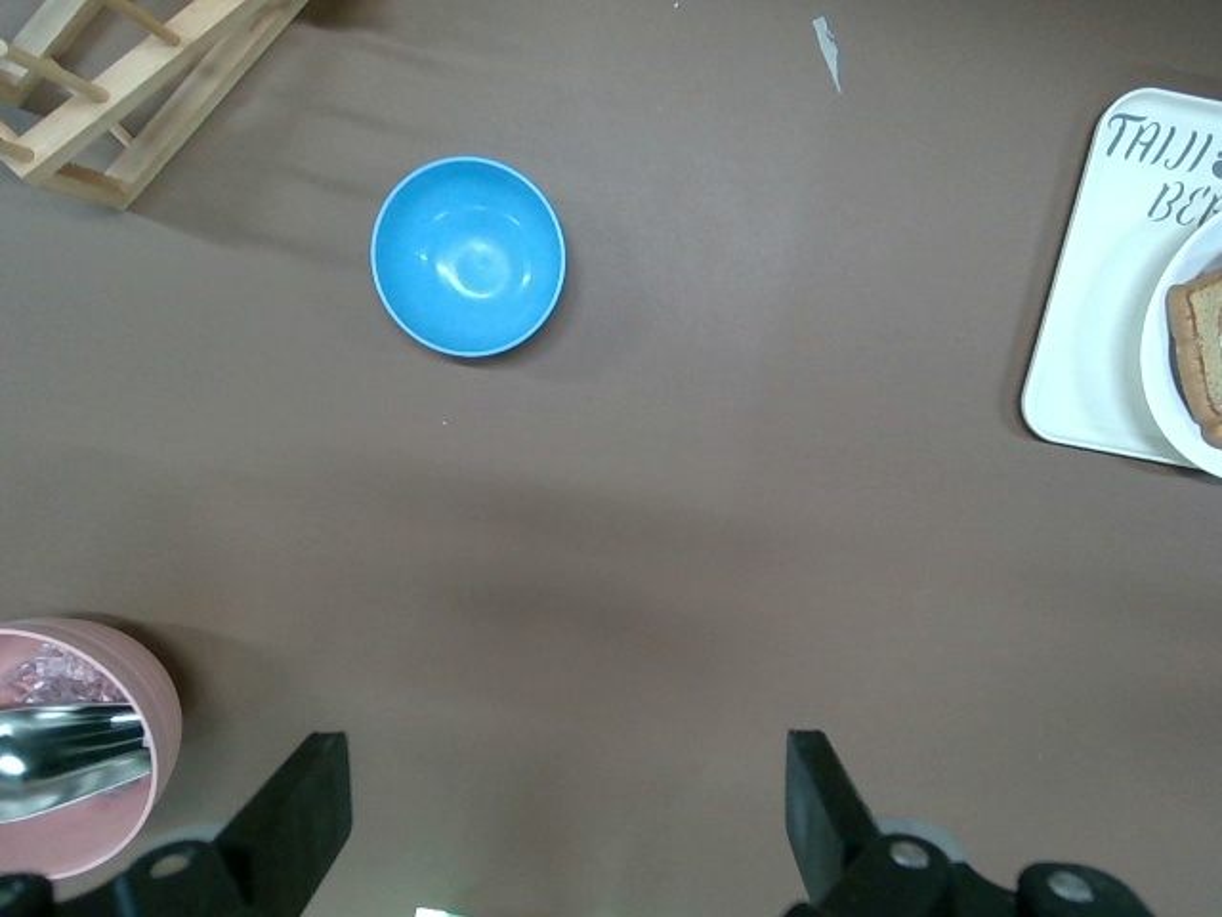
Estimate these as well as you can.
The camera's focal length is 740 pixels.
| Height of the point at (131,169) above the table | 2.1 centimeters |
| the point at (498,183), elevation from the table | 3.7 centimeters |
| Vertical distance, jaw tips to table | 42.4 centimeters |
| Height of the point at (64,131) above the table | 9.2 centimeters |
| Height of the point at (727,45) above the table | 0.0 centimeters |
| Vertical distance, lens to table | 57.6 centimeters |
